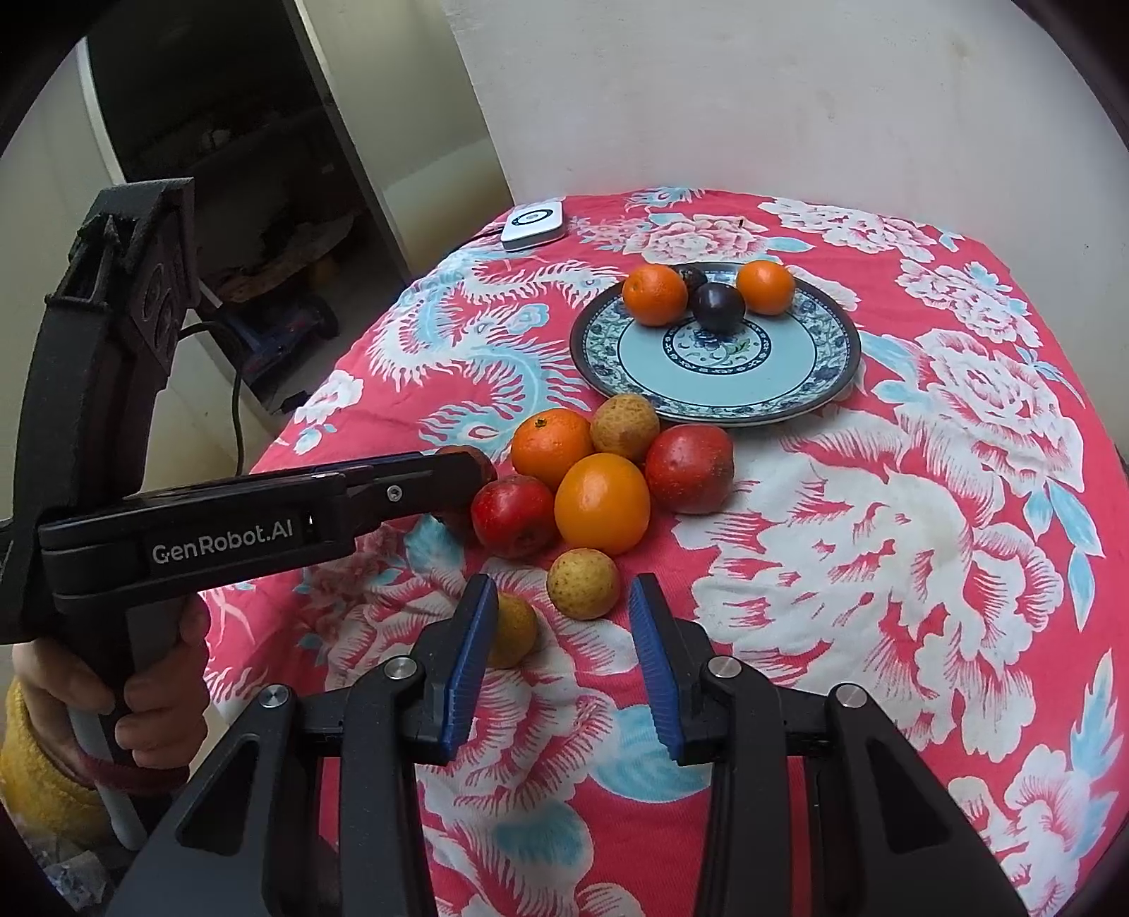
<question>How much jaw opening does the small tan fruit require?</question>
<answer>2.3 cm.</answer>
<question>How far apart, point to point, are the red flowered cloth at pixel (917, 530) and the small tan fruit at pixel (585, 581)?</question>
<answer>12.5 cm.</answer>
